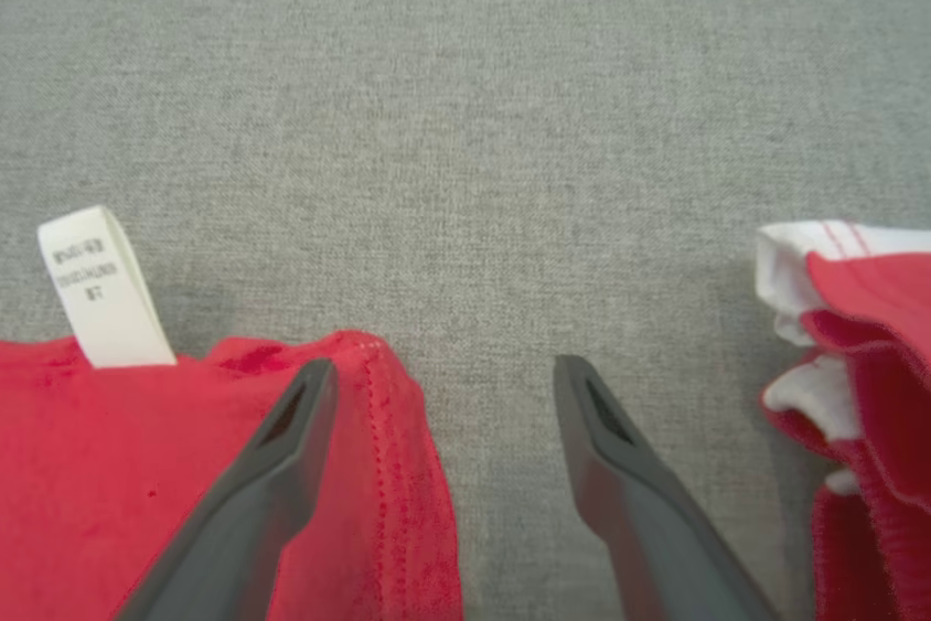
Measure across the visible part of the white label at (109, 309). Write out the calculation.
True span ≈ 3.3 cm
Edge pixels: (72, 213), (131, 365)
Span in the image = √((131 - 72)² + (365 - 213)²) = 163 px
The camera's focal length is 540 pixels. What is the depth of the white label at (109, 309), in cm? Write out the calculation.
Distance from the camera = focal length × true span / span in the image = 540 × 3.3 / 163 = 10.9 cm
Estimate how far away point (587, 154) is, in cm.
15.0
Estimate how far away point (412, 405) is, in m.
0.124
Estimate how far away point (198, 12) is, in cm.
17.5
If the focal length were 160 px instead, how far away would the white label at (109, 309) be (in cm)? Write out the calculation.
Distance from the camera = focal length × true span / span in the image = 160 × 3.3 / 163 = 3.2 cm
